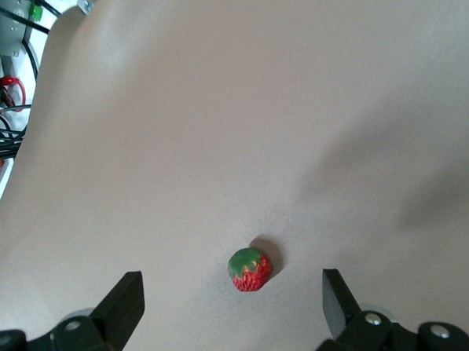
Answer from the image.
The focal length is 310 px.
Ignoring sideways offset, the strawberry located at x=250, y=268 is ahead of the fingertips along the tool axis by 6.4 centimeters.
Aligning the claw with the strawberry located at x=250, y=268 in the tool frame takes 0.9 centimeters to the right and 2.7 centimeters down.
